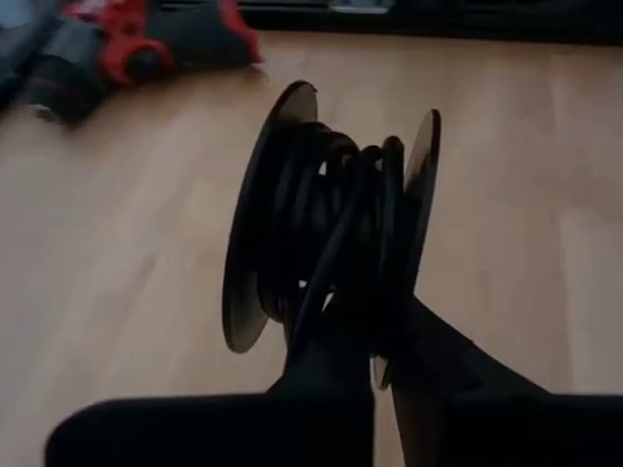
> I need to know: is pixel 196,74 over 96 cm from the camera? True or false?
false
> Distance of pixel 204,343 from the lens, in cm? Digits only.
25.2
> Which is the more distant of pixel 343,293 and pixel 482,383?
pixel 343,293
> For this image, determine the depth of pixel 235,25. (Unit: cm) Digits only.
35.1
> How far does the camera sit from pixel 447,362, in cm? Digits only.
6.6
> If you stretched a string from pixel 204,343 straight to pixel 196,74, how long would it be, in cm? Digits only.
25.3
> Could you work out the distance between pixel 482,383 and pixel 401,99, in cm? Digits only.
30.8
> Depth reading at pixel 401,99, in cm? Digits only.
33.4
